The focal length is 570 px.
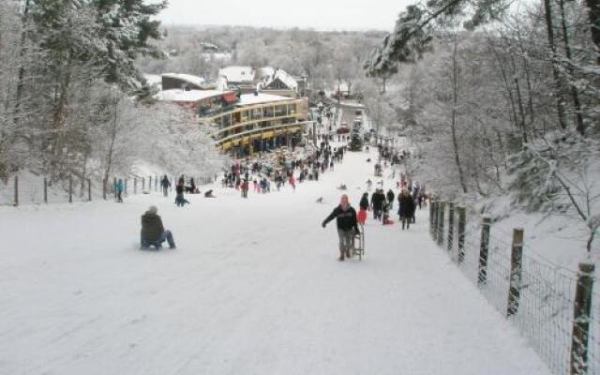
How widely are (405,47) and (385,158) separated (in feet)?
209

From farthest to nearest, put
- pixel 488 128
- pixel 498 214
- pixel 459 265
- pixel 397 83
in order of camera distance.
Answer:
pixel 397 83, pixel 488 128, pixel 498 214, pixel 459 265

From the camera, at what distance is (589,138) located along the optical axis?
436 inches

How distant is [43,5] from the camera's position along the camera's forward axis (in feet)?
77.4

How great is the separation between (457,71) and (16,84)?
18685 mm

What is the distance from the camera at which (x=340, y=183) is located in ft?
176

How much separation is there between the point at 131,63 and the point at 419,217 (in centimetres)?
1620

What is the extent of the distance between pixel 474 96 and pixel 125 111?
61.9 ft

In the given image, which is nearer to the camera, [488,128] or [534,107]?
[534,107]

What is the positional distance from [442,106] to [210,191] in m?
13.1

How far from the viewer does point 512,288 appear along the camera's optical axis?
766cm

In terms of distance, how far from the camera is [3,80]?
2075 cm

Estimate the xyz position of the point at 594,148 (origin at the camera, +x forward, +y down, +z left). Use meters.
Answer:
(10.59, -0.72, -5.45)

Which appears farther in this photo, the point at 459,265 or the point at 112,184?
the point at 112,184

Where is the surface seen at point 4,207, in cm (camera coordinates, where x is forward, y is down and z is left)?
(1858, 65, 958)

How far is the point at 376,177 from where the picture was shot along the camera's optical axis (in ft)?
199

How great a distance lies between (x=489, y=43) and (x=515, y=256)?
1210cm

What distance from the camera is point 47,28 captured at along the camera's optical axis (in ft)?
78.7

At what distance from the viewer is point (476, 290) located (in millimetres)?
9672

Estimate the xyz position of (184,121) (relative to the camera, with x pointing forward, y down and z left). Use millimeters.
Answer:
(62125, -7158, 12540)

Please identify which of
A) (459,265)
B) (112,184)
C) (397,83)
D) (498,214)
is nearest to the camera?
(459,265)

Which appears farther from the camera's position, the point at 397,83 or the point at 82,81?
the point at 397,83

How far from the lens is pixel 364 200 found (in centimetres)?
2123
